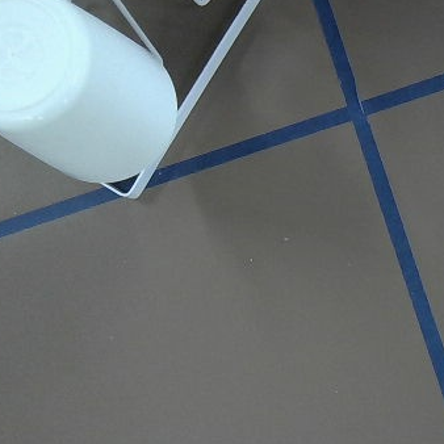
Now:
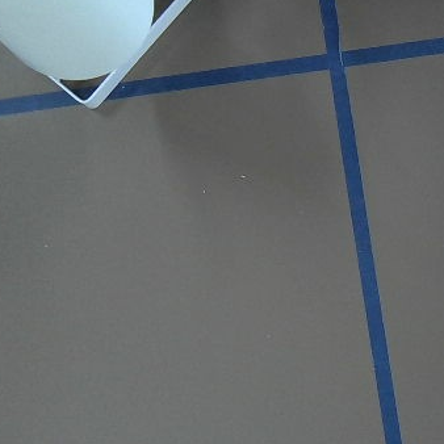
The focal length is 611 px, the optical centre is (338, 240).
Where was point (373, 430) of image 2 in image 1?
out of view
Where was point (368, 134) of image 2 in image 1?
[401, 176]
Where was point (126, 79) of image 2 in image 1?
[161, 165]
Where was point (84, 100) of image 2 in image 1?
[125, 193]
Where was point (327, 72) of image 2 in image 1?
[351, 124]
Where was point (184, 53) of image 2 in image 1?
[211, 130]
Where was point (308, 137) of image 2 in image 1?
[342, 189]
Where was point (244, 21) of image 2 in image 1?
[263, 90]
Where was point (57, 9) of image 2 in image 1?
[89, 126]
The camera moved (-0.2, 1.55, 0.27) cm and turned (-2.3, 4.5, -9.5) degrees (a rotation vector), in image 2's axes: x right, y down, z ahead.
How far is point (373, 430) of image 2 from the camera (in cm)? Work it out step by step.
In image 1: out of view, so can't triangulate
Depth ≈ 37.7 cm
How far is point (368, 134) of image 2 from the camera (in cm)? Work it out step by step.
In image 1: (401, 176)
Lens distortion: small
Corrected for the turn = (401, 176) rotated by (2.3, -4.5, 9.5) degrees = (365, 159)
Parallax in y = 159 − 134 = 25 px
Pixels from centre = 159 − 240 = -81 px
Depth = (focal length × move down − pixels from centre × move ahead) ÷ parallax = (611 × 1.55 − (-81) × 0.27) ÷ 25 = (947.05 − (-21.87)) ÷ 25 = 968.92 ÷ 25 = 38.8 cm
